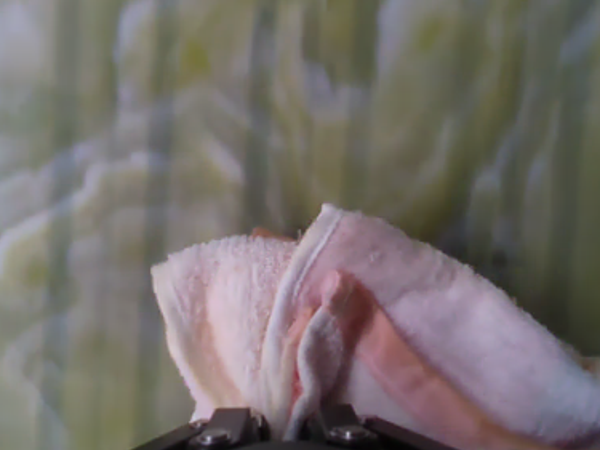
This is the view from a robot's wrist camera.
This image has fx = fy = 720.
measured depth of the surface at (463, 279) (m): 0.205
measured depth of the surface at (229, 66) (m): 0.287
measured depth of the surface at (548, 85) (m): 0.276
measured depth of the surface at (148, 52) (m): 0.289
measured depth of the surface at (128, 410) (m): 0.297
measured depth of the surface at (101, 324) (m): 0.297
